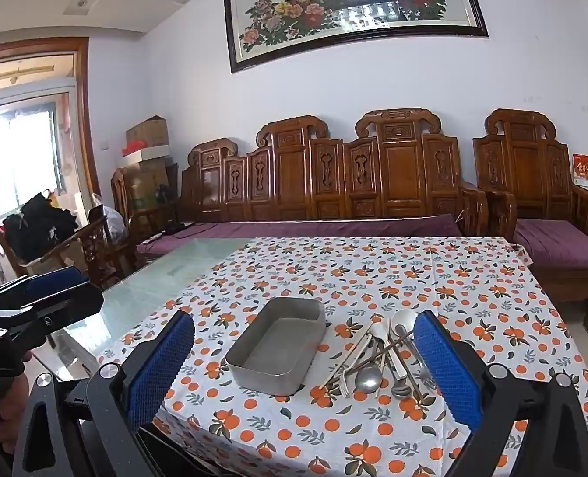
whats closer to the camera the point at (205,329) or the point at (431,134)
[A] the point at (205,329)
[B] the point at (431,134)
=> A
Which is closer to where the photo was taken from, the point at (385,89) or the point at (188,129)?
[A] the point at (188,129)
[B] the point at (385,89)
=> B
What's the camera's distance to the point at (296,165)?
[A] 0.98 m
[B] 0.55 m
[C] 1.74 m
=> C
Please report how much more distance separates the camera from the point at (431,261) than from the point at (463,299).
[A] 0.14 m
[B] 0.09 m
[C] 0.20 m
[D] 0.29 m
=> C
